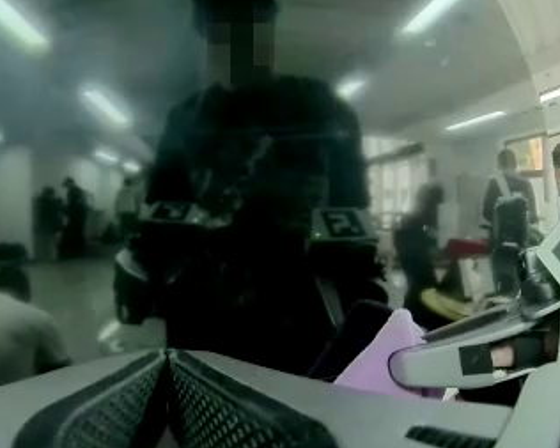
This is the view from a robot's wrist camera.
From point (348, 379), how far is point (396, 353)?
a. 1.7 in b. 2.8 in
a
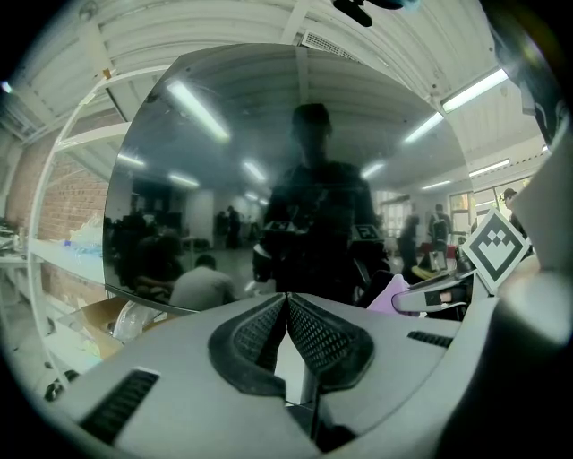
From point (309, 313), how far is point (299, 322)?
0.7 in
